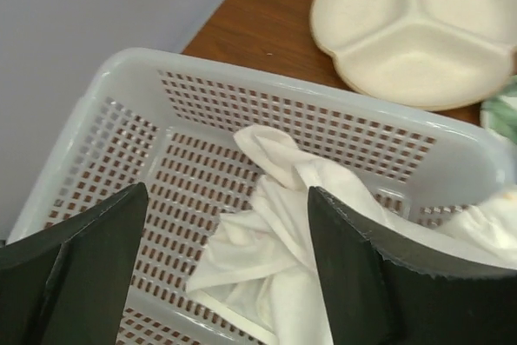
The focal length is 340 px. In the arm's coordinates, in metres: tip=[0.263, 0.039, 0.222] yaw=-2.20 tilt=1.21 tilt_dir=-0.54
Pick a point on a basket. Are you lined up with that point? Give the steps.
Basket: at (135, 76)
Going straight down, the gripper lands at: (273, 231)
Offset right in the image: about -0.122 m
Offset up in the image: about 0.142 m
Image right, in the arm's axes = (cos(yaw), sin(yaw)) = (cos(-2.20), sin(-2.20)) = (-0.589, -0.808)
Image up, in the arm's axes = (-sin(yaw), cos(yaw)) = (0.808, -0.589)
Move = offset right * image right + offset up * image up = -0.122 * (-0.589, -0.808) + 0.142 * (0.808, -0.589) = (0.187, 0.015) m
Target = tip + move = (0.263, 0.039) + (0.187, 0.015) = (0.450, 0.054) m
Length of the move = sqrt(0.187^2 + 0.015^2) = 0.188 m
Lined up (within 0.02 m)? 0.188 >= 0.02, so no
